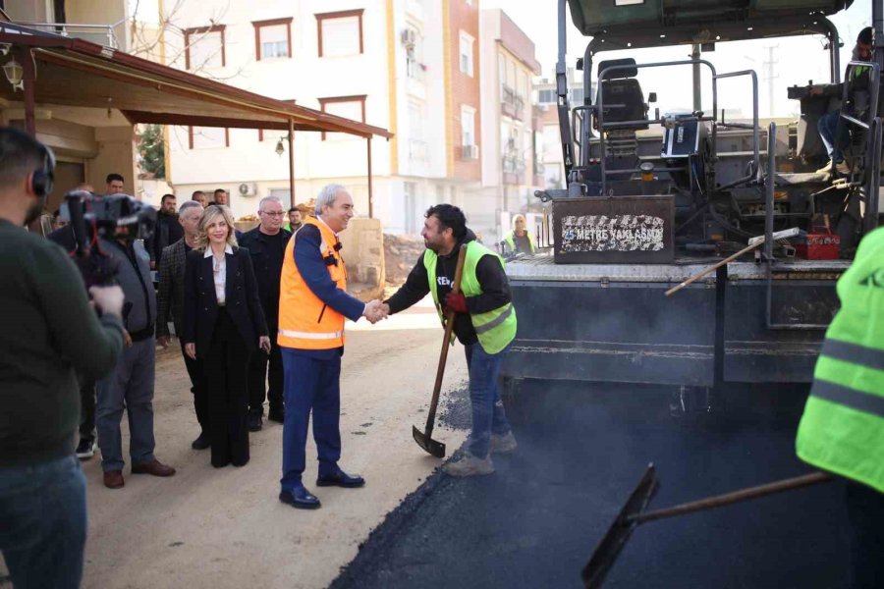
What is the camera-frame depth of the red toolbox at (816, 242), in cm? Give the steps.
Edge pixels: (793, 244), (840, 244)
Physical size across the view ≈ 29.3 cm
Size in the image = 840 − 793 = 47 px
Focal length ≈ 830 px
Depth = focal length × physical size ÷ size in the image = 830 × 29.3 ÷ 47 = 517.4 cm
